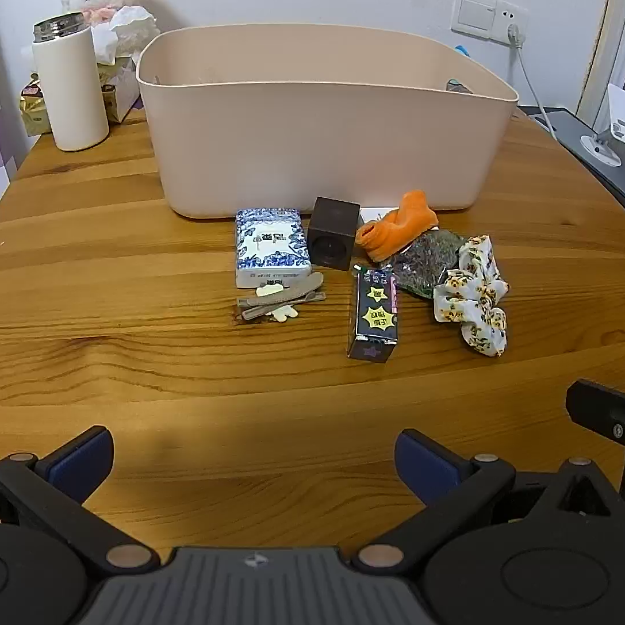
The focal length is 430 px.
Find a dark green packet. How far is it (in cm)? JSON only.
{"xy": [425, 260], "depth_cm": 27.2}
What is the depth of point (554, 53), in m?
0.590
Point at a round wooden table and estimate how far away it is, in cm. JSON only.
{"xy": [82, 321], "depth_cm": 26.8}
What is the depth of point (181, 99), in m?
0.235
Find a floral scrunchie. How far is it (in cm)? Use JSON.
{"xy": [476, 294], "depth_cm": 24.0}
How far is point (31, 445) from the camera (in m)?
0.211
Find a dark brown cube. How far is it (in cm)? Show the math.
Location: (333, 232)
Opposite edges: (307, 227), (355, 239)
Size in the image = √((355 − 307)² + (239 − 227)²) = 49 px
Physical size ≈ 3.2 cm
Depth = focal length × physical size ÷ size in the image = 430 × 3.2 ÷ 49 = 28.1 cm
